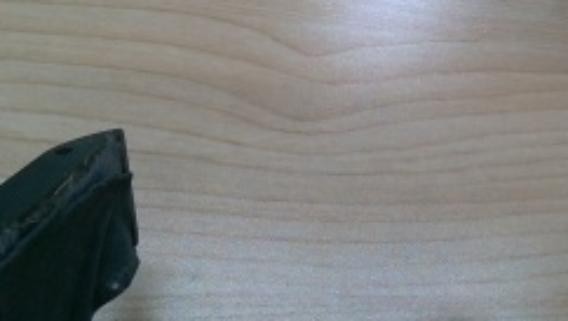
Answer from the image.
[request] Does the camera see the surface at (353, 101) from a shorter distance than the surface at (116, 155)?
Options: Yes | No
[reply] No
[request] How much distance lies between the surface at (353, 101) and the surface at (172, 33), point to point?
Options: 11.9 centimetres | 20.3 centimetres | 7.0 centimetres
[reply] 7.0 centimetres
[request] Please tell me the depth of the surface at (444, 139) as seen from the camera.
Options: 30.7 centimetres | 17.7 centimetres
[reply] 17.7 centimetres
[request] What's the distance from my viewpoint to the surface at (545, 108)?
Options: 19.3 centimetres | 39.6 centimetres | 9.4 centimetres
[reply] 19.3 centimetres
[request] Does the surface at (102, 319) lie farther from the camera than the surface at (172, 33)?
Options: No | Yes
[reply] No
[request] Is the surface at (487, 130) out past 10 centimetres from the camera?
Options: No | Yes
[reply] Yes
